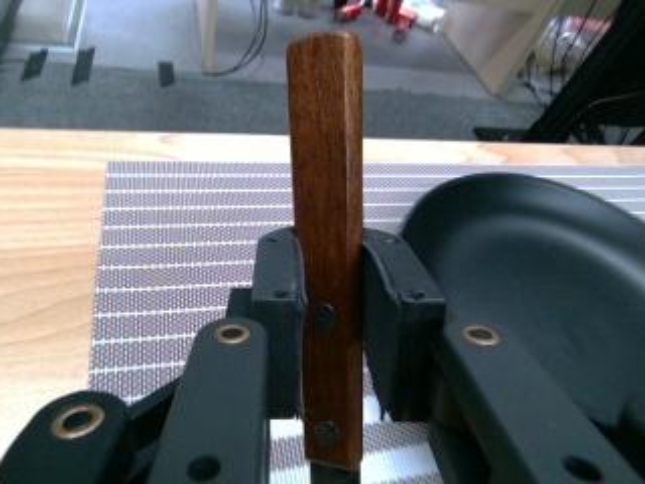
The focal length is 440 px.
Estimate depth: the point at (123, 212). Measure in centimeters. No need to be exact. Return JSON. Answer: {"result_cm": 22}
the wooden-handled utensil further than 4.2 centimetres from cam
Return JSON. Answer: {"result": true}
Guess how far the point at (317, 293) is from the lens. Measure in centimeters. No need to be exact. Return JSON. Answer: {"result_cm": 10}
